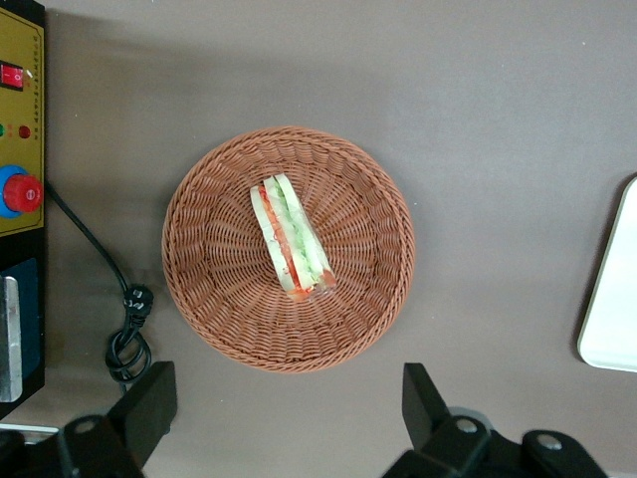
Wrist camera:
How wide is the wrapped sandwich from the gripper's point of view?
~4.9 cm
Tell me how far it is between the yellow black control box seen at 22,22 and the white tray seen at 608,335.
~79.9 cm
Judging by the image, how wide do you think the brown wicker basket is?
~29.0 cm
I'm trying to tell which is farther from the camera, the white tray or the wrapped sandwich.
the white tray
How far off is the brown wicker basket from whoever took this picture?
~49.7 cm
